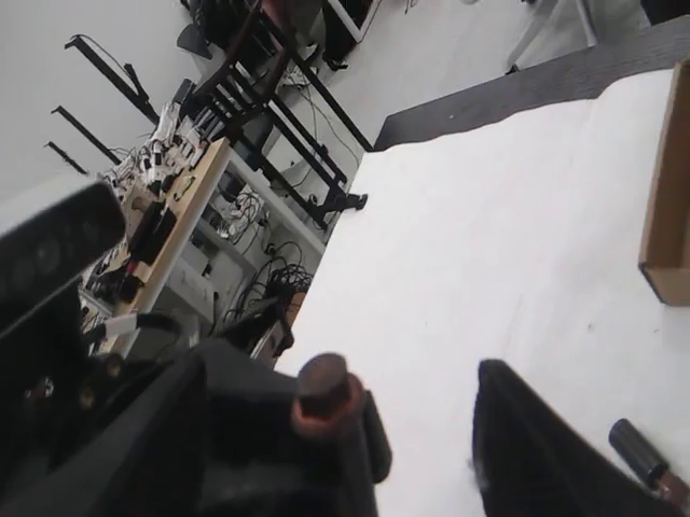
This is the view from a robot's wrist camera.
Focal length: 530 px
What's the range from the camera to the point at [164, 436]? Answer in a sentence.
The point at [164, 436] appears at a camera distance of 9.4 cm.
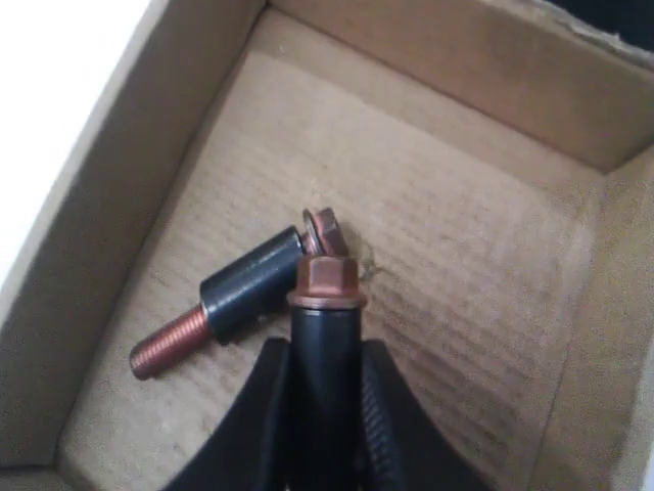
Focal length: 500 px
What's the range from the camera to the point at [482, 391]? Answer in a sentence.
The point at [482, 391] appears at a camera distance of 17.4 cm.
